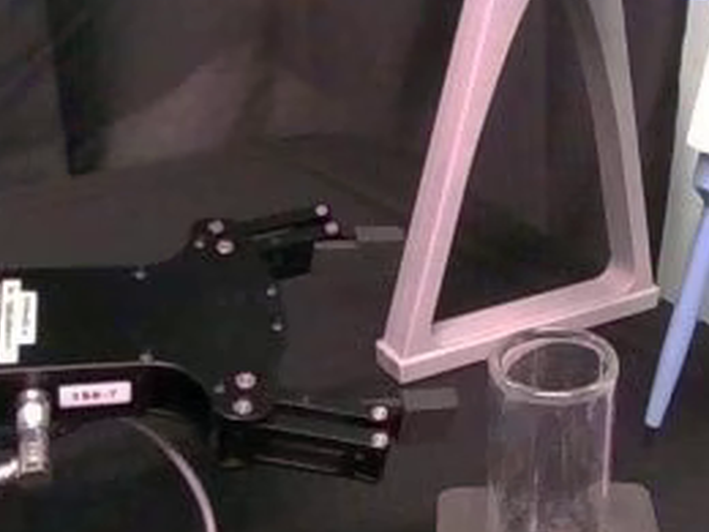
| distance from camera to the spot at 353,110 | 86.9 centimetres |
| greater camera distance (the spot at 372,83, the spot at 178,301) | The spot at 372,83 |
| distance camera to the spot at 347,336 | 56.5 centimetres |
